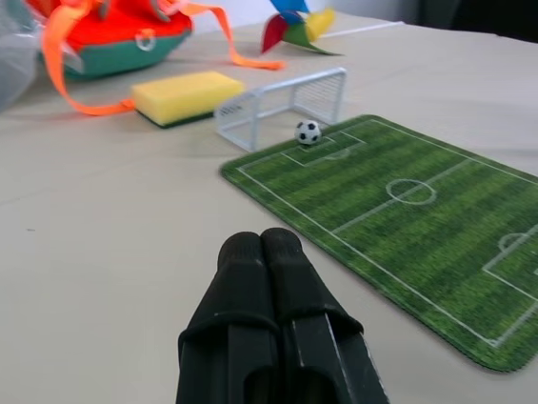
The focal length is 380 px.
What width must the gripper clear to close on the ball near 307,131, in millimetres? I'd put it at 22 millimetres.
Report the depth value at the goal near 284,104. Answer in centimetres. Depth: 40.1 centimetres.
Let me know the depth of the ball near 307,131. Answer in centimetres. Depth: 33.2 centimetres.
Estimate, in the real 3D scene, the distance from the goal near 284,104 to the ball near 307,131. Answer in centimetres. ~8.4 centimetres
